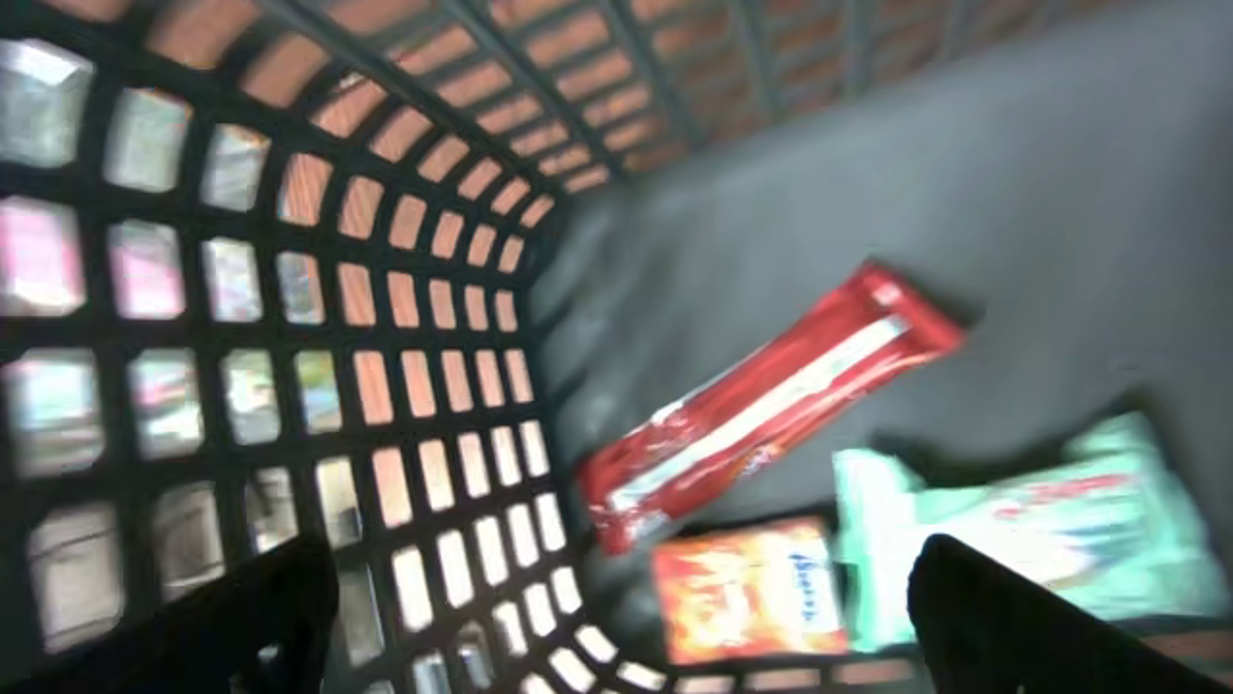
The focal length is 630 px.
Where along the depth axis is the pale green packet at pixel [1020, 521], counting from the camera? A rough figure will do.
Answer:
9 in.
Where along the depth axis is the long red packet at pixel [760, 403], counting from the camera? A rough figure will do.
Answer:
10 in.
Where along the depth axis is the orange packet at pixel [748, 590], counting from the camera? A rough figure will do.
Answer:
10 in.
what length is the long red packet at pixel [760, 403]
A rough figure will do.
Answer:
7 in.
how far is the pale green packet at pixel [1020, 521] from the long red packet at pixel [760, 403] in real life
A rough figure will do.
Answer:
4 in.
